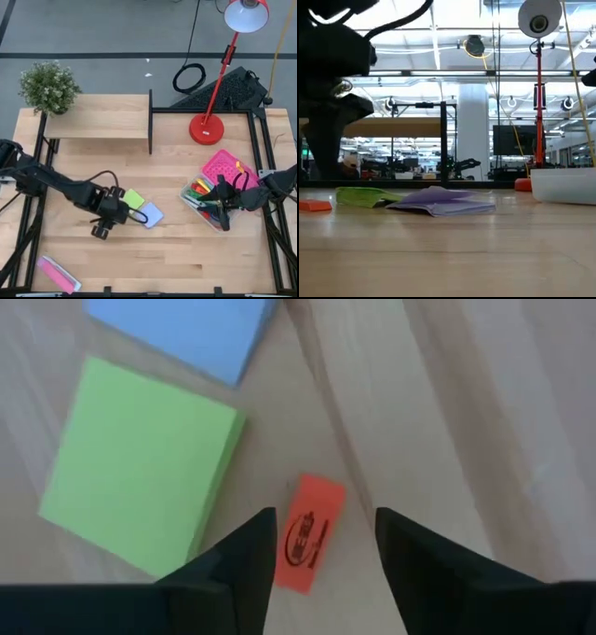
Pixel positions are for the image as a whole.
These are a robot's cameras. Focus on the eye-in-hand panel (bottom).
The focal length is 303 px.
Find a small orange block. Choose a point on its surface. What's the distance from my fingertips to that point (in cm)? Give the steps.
Where the fingertips would meet: pixel (328, 522), depth ~ 11.0 cm
Small orange block: pixel (309, 535), depth ~ 12.9 cm
Forward = object depth - fingertip depth = 12.9 - 11.0 = 1.9 cm
Right of the fingertips ~ -0.6 cm
Down from the fingertips ~ 0.9 cm
Straight-line distance = sqrt(forward**2 + right**2 + down**2) = sqrt(1.9**2 + (-0.6)**2 + 0.9**2) = 2.2 cm
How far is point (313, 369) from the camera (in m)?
0.131
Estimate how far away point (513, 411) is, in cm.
12.8
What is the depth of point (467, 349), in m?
0.128
